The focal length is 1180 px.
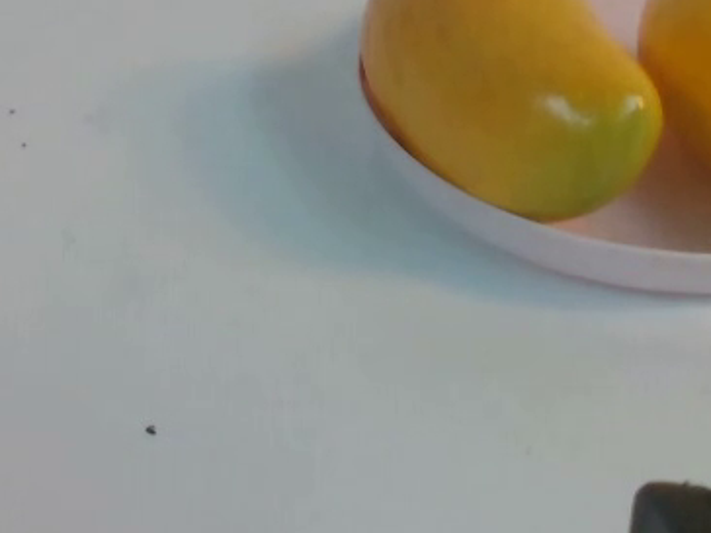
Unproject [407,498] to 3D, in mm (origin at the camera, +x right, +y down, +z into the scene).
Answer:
(12, 53, 269)

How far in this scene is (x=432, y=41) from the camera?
319 millimetres

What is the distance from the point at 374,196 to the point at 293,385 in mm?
83

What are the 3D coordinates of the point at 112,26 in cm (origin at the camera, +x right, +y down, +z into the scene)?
(-8.9, -8.8, 43.0)

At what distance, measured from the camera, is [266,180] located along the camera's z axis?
0.362 m

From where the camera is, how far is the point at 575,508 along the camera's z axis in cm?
26.9

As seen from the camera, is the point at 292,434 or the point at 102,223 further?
the point at 102,223

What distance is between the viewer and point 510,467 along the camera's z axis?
10.93 inches

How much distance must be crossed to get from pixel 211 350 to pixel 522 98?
0.101 metres

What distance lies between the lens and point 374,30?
34.2 cm

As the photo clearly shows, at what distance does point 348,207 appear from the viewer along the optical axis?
35.3 cm

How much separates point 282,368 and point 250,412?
0.057 feet

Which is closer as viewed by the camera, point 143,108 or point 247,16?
point 143,108

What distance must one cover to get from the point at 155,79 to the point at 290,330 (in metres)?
0.133

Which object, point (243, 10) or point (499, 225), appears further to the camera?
point (243, 10)

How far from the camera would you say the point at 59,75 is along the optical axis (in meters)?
0.404

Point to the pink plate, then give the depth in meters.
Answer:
(631, 252), 0.309 meters

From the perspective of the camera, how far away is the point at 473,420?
0.289m
